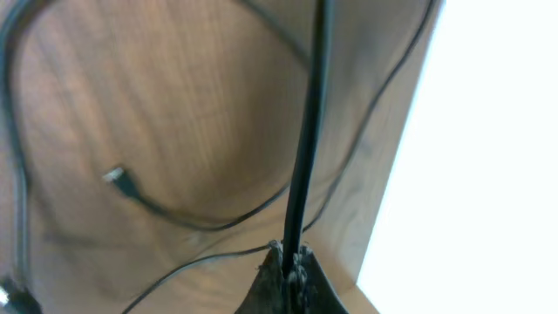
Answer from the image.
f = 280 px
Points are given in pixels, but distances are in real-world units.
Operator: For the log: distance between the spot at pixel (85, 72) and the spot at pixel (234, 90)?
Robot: The segment joining the spot at pixel (85, 72) and the spot at pixel (234, 90) has a length of 100 millimeters.
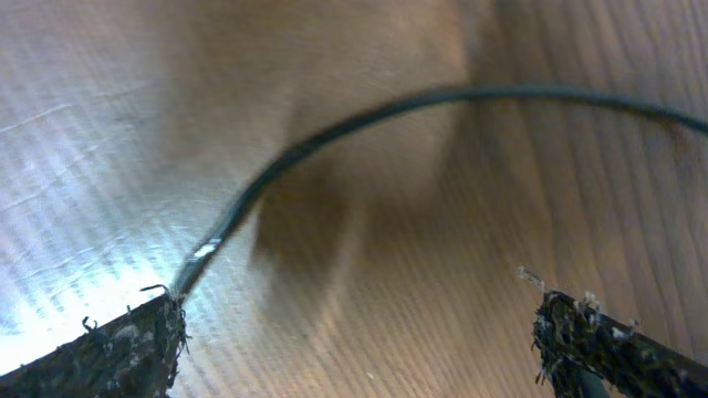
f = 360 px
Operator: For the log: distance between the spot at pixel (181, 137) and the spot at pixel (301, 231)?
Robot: The segment joining the spot at pixel (181, 137) and the spot at pixel (301, 231) has a length of 54 millimeters.
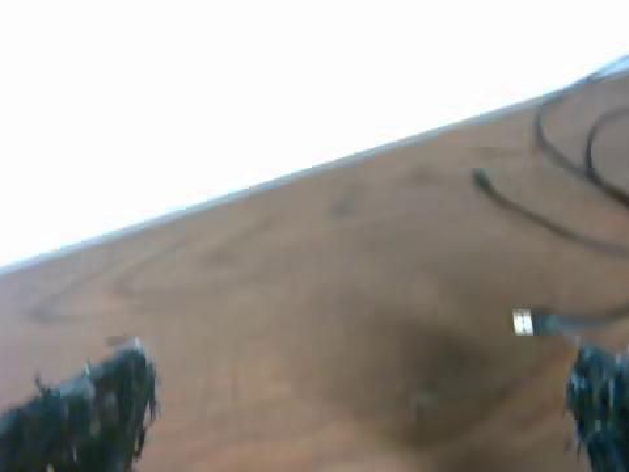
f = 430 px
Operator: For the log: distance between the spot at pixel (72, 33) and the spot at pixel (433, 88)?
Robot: The segment joining the spot at pixel (72, 33) and the spot at pixel (433, 88) has a length of 355 millimeters.
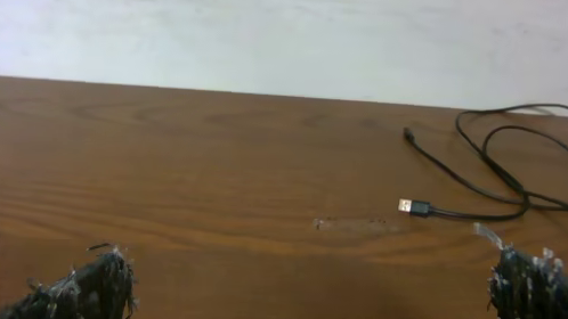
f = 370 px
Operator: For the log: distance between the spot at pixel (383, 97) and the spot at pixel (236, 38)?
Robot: The segment joining the spot at pixel (383, 97) and the spot at pixel (236, 38) has a length of 257 millimeters.
